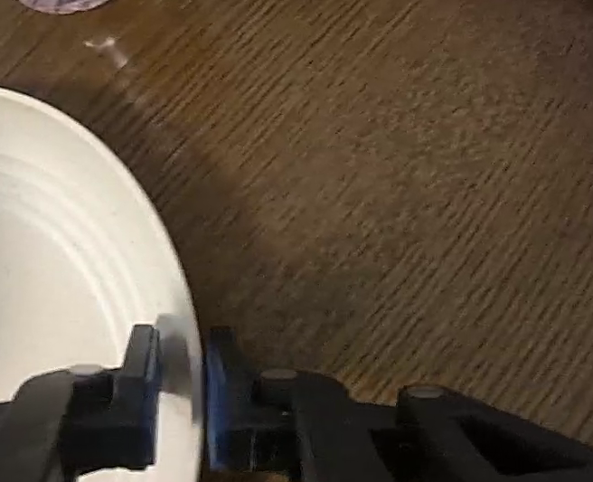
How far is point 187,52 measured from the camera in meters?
0.204

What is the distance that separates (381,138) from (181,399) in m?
0.091

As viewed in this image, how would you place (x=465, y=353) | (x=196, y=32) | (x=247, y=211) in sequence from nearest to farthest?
1. (x=465, y=353)
2. (x=247, y=211)
3. (x=196, y=32)

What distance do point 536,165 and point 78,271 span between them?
0.412 feet

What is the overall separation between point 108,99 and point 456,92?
10.7 cm

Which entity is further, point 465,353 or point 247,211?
point 247,211

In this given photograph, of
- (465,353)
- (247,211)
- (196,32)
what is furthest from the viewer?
(196,32)

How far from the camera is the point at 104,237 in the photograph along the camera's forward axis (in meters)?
0.165

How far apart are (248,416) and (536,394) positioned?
0.091 meters

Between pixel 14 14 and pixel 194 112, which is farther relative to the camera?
pixel 14 14

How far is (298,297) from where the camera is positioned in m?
0.174

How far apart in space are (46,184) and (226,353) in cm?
8.5

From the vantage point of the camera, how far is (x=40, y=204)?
174 millimetres

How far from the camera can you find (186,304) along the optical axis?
0.141m

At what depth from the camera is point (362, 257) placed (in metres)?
0.175

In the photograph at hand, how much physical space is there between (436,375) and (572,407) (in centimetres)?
3.6

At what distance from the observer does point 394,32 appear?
0.195m

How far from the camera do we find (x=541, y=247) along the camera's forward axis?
168mm

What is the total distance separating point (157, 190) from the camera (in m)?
0.190

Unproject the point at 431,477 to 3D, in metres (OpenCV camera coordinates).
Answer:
(0.017, 0.028, 0.077)

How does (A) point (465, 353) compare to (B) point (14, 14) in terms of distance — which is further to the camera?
(B) point (14, 14)

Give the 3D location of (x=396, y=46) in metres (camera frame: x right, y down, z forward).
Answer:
(0.031, -0.057, 0.193)

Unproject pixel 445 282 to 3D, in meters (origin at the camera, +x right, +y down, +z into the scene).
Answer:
(0.038, 0.011, 0.170)
